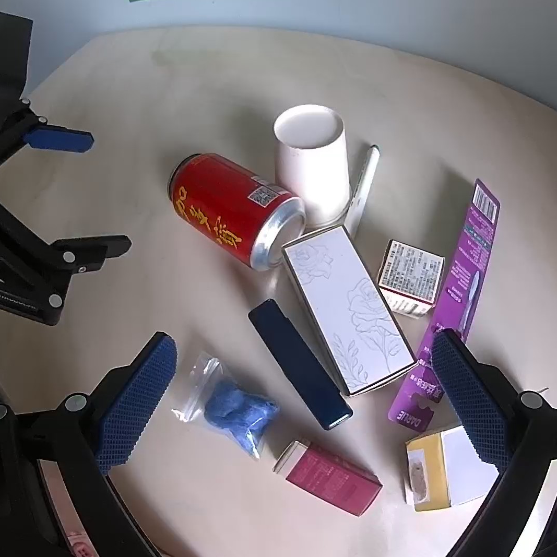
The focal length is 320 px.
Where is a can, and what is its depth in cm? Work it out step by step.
Pixel: (231, 209)
Edges: (211, 240), (256, 175)
Size in pixels = √((256 - 211)² + (240 - 175)²) = 79 px
Real size ≈ 5.9 cm
Depth = focal length × real size / size in pixels = 320 × 5.9 / 79 = 23.9 cm
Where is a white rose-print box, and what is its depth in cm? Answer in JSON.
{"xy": [345, 308], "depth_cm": 19.7}
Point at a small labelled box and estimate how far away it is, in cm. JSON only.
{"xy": [409, 276], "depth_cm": 21.3}
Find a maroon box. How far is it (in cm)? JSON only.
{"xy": [330, 475], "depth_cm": 16.5}
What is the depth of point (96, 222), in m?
0.310
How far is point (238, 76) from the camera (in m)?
0.406
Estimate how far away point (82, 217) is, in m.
0.315
